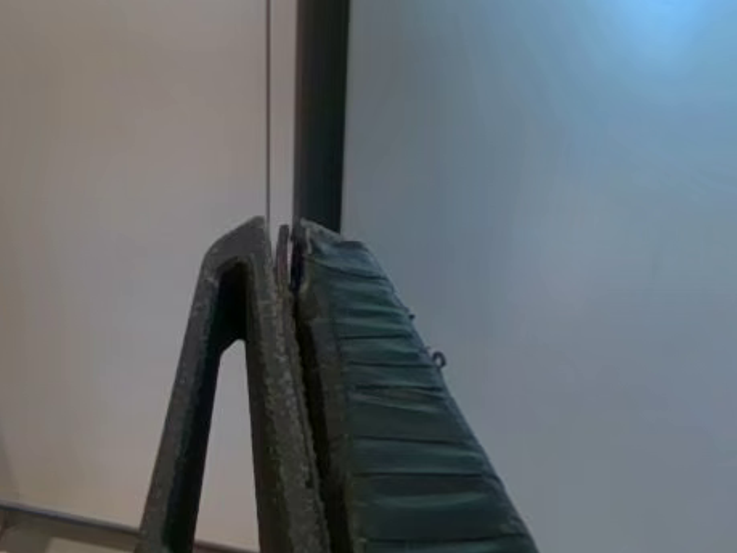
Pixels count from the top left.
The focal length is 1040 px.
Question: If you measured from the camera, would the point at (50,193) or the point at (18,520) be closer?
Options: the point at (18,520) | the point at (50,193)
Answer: the point at (50,193)

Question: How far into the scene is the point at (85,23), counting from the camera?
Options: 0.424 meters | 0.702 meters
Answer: 0.702 meters

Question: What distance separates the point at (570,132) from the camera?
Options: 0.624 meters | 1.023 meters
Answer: 0.624 meters

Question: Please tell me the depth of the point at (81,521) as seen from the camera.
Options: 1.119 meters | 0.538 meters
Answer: 1.119 meters

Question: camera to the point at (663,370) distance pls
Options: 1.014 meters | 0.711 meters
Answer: 0.711 meters

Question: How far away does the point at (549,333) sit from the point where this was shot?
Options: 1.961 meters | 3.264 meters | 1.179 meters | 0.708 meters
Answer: 0.708 meters

